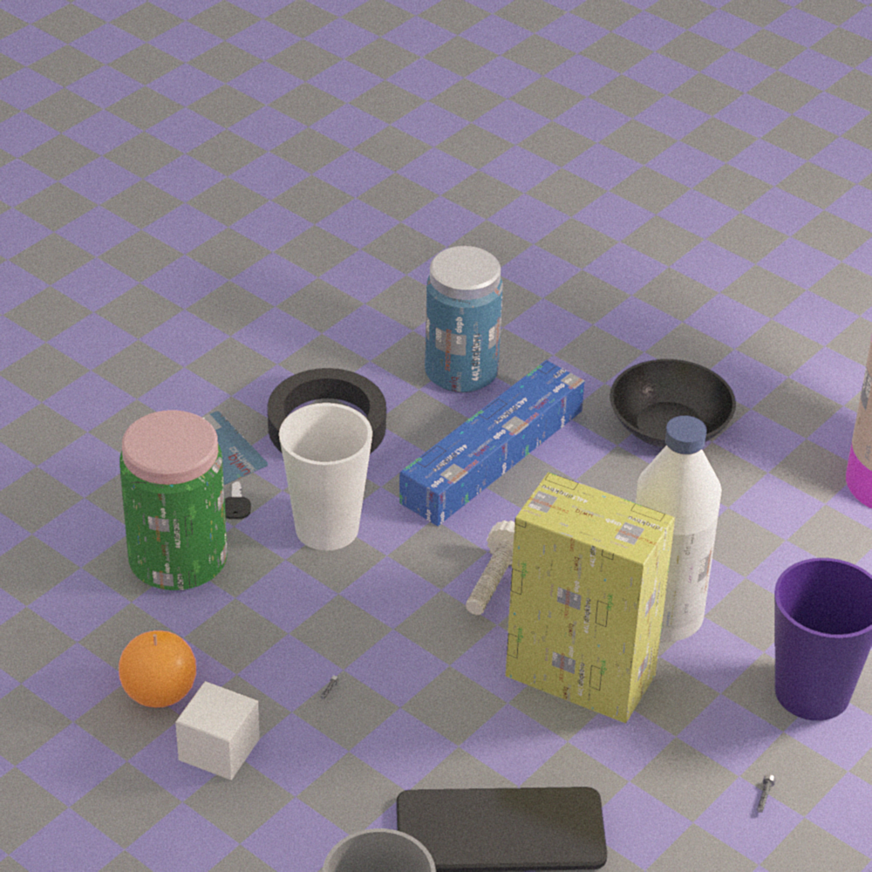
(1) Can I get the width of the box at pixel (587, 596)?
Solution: about 0.4 feet
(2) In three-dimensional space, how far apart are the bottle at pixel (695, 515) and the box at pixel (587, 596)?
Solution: about 0.4 feet
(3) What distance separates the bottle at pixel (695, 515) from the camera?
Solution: about 5.9 feet
